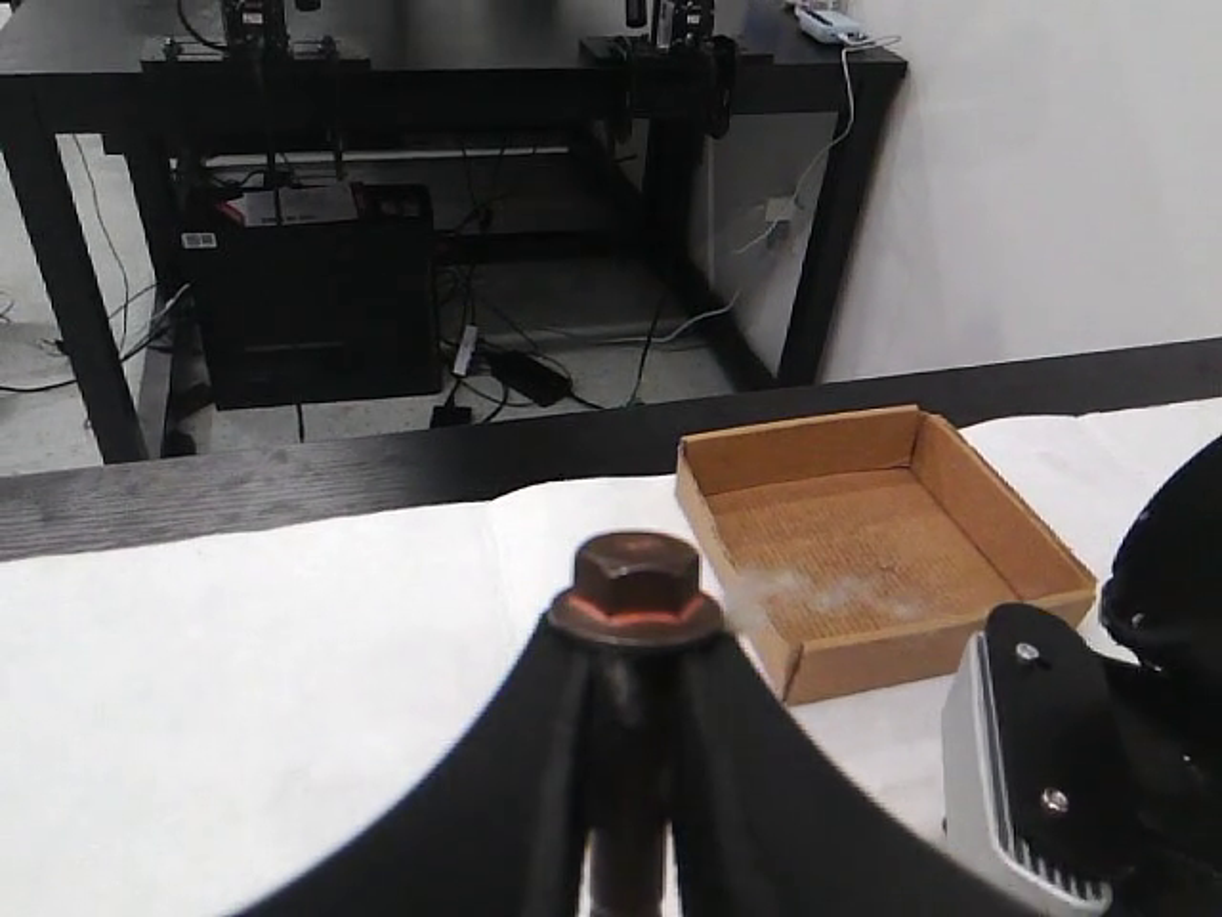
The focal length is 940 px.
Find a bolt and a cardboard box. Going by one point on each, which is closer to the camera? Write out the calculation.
Bolt: pixel (646, 574), depth ≈ 10.8 cm
Cardboard box: pixel (932, 650), depth ≈ 42.9 cm
Compare the depths: 10.8 < 42.9
Closer to the camera: bolt
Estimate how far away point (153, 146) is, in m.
1.892
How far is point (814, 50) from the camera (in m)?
1.369
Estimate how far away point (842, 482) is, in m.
0.556
